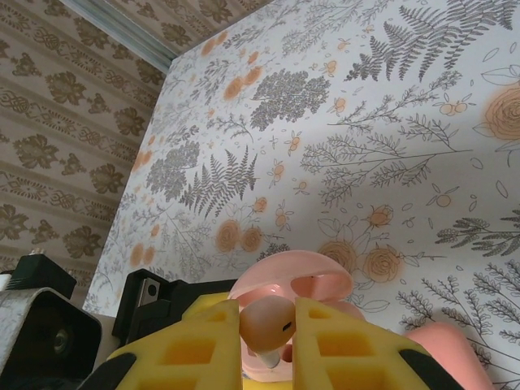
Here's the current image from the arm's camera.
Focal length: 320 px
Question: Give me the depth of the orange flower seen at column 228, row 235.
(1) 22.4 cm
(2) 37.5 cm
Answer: (2) 37.5 cm

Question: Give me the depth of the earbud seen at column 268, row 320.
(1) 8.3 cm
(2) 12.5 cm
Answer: (1) 8.3 cm

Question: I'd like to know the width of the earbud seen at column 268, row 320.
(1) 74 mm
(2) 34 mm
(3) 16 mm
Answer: (3) 16 mm

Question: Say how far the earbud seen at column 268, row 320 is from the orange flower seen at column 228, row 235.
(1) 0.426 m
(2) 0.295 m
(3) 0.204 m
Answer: (2) 0.295 m

